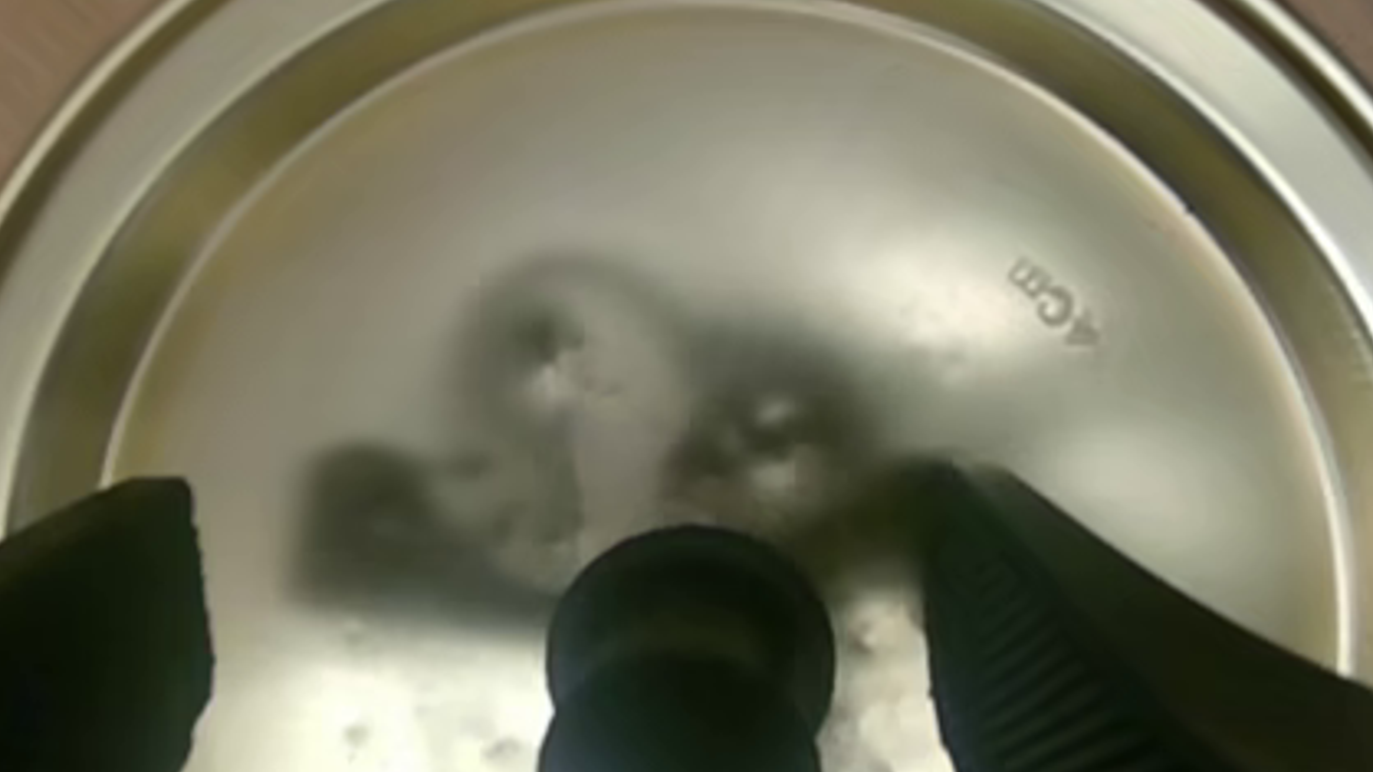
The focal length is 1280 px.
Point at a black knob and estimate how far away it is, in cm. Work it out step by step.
Position in the image: (694, 645)
Edges: (556, 712), (815, 729)
Apparent size = sqrt((815 - 556)^2 + (729 - 712)^2) = 260 px
Actual size: about 2.2 cm
Distance from the camera = focal length * actual size / apparent size = 1280 * 2.2 / 260 = 10.8 cm
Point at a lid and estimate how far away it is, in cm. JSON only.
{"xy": [606, 175], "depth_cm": 13.1}
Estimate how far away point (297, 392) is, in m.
0.133
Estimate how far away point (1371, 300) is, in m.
0.126
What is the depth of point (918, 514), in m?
0.129
